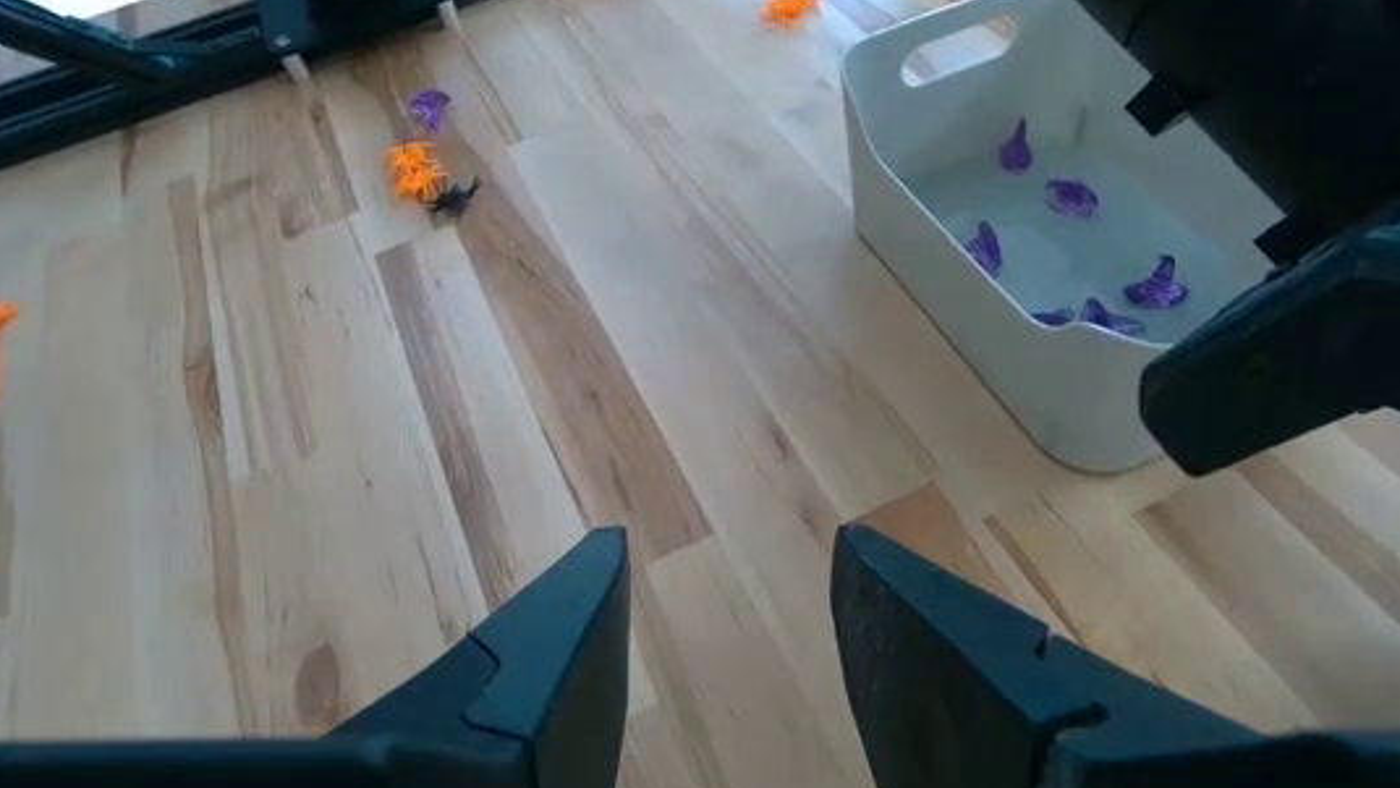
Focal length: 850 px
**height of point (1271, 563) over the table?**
It's 0 mm up.

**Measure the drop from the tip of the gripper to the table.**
The tips are 185 mm up.

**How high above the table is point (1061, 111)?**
Its height is 21 mm.

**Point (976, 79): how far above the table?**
It's 46 mm up.

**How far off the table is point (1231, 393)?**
It's 165 mm up.

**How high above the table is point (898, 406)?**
It's 0 mm up.

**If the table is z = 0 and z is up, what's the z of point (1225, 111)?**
It's 165 mm up.

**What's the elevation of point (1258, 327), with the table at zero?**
Its height is 176 mm.

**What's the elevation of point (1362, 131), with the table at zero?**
It's 171 mm up.

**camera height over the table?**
It's 284 mm up.

